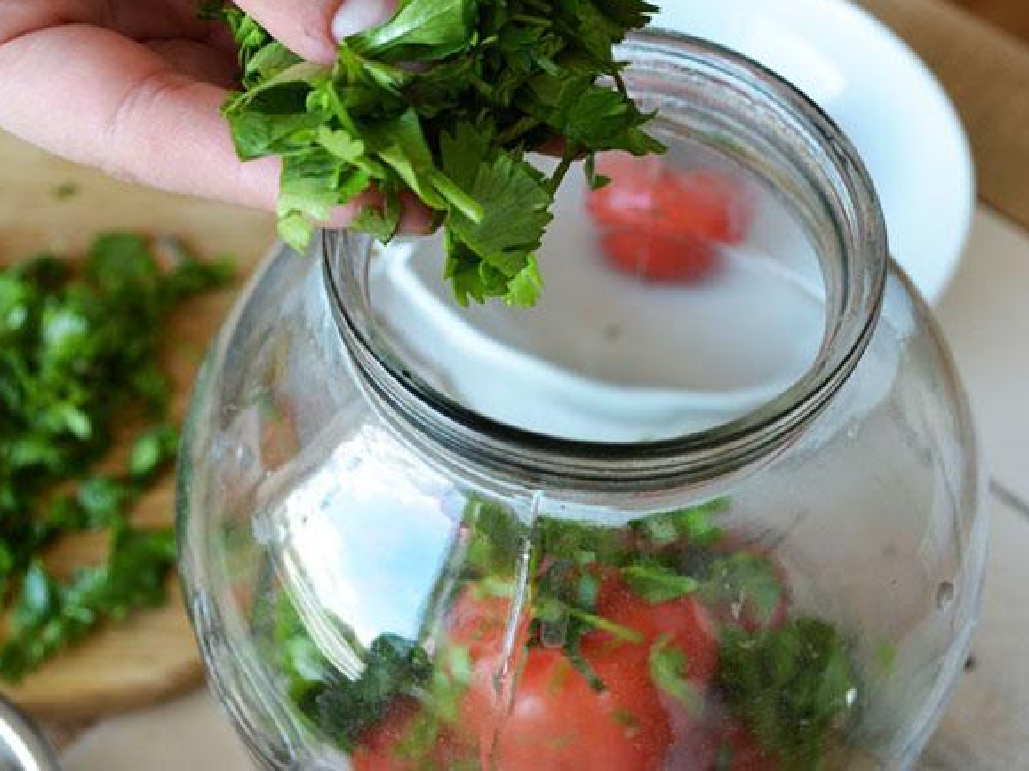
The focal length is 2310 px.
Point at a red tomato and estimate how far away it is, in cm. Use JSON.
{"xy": [667, 217], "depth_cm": 68.9}
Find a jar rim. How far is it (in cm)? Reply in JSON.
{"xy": [701, 445], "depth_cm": 50.5}
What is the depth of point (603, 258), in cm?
72.6
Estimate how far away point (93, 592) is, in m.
0.715
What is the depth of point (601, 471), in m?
0.506
